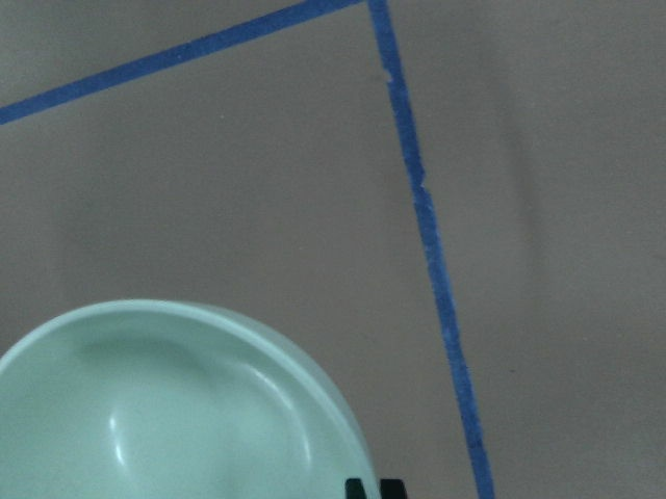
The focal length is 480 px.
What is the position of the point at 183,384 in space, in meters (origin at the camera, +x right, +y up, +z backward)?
(-0.060, -0.054, -0.191)

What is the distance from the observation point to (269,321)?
287mm

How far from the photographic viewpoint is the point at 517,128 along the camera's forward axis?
24.3 cm

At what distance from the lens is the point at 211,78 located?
0.271 metres

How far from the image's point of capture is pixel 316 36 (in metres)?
0.256

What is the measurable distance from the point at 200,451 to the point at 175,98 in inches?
7.55

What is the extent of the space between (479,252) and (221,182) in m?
0.150

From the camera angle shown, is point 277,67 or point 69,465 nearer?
point 69,465

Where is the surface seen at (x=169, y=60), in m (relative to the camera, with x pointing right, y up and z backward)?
(-0.094, 0.107, -0.274)

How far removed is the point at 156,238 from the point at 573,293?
9.40 inches

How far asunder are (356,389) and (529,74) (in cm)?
19.4

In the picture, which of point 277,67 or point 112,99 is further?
point 112,99

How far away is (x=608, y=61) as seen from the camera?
0.755ft

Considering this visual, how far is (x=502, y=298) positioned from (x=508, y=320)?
0.013 meters

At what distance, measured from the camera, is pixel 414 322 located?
26.9 centimetres

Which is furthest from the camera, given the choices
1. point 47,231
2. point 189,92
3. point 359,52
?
point 47,231

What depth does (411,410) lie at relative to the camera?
277 mm

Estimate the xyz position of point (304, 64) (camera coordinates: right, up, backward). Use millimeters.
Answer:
(-16, 99, -259)

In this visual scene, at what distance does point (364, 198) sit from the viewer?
0.867ft

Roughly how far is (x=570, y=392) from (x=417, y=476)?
0.326ft

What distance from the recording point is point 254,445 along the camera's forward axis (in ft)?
0.627

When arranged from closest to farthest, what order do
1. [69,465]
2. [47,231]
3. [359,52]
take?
[69,465]
[359,52]
[47,231]

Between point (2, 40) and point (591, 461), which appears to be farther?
point (2, 40)
